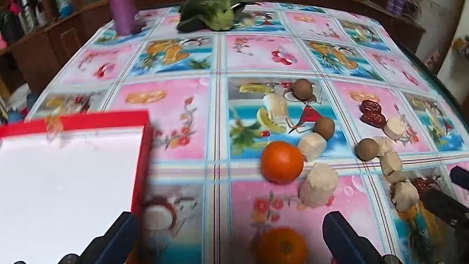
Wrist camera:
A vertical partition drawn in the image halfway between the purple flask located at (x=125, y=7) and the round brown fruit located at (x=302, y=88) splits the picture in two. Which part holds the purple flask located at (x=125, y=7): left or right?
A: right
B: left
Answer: B
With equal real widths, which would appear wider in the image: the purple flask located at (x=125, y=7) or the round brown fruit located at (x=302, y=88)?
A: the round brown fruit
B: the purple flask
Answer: A
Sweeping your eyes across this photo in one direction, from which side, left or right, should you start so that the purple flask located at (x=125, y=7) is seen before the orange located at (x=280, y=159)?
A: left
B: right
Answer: A
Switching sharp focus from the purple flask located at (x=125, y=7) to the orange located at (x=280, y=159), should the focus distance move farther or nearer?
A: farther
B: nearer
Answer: B
